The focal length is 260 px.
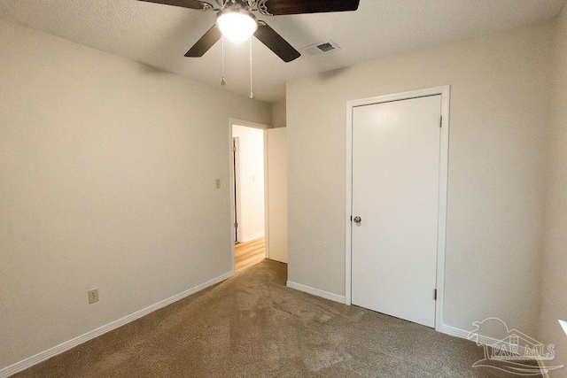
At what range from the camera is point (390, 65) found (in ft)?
7.80

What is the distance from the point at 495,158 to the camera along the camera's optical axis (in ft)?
6.48

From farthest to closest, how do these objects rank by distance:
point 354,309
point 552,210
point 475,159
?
point 354,309, point 475,159, point 552,210

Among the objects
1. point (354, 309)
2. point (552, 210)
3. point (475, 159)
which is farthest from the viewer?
point (354, 309)

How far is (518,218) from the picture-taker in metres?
1.93

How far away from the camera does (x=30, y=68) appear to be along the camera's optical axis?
6.15 ft

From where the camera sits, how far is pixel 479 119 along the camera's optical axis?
2018 millimetres

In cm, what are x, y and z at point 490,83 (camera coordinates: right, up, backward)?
(154, 79, -197)

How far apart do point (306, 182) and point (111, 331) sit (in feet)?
7.53

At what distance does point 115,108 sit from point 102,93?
145 millimetres

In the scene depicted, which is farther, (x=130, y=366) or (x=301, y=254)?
(x=301, y=254)

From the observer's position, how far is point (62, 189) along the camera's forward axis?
2.04m

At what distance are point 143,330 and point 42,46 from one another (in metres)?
2.38

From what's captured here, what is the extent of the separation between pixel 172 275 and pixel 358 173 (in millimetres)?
2211

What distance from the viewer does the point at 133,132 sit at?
8.05 feet

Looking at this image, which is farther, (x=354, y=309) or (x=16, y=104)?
(x=354, y=309)

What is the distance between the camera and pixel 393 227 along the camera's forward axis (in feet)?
8.02

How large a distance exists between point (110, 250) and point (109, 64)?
1.61m

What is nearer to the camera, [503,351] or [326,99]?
[503,351]

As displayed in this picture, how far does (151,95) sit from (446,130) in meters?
2.68

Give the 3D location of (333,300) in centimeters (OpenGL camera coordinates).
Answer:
(54, -120, -284)

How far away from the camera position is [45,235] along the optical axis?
1.97 meters

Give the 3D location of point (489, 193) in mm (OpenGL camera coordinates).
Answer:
(1564, -34, -2010)
